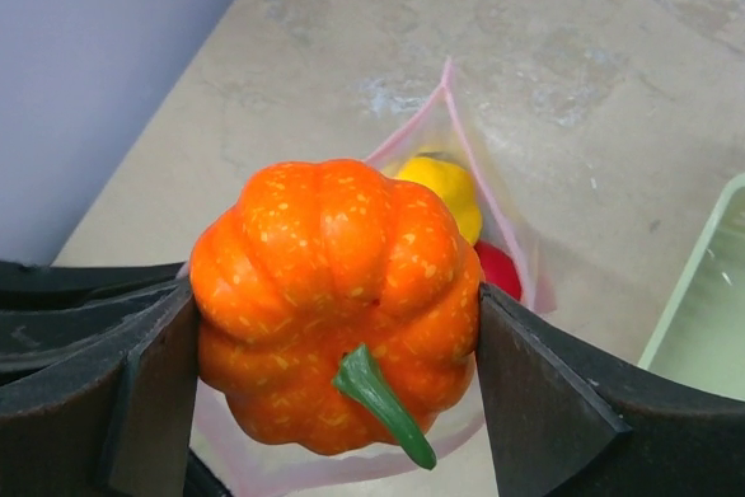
Prompt: The yellow pepper seen at 448,179 and the orange pumpkin seen at 336,267: which is further from the camera?
Response: the yellow pepper

Prompt: Does the orange pumpkin seen at 336,267 fit in 9.5 centimetres of space side to side? True or false?
Response: true

